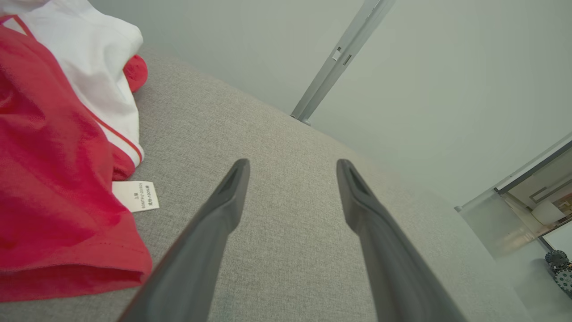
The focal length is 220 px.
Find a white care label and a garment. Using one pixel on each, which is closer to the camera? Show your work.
White care label: pixel (136, 196), depth ≈ 16.3 cm
Garment: pixel (54, 179), depth ≈ 12.3 cm
Compare the depths: 12.3 < 16.3
Closer: garment
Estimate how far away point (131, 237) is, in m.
0.127
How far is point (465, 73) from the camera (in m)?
0.630
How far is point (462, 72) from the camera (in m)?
0.628
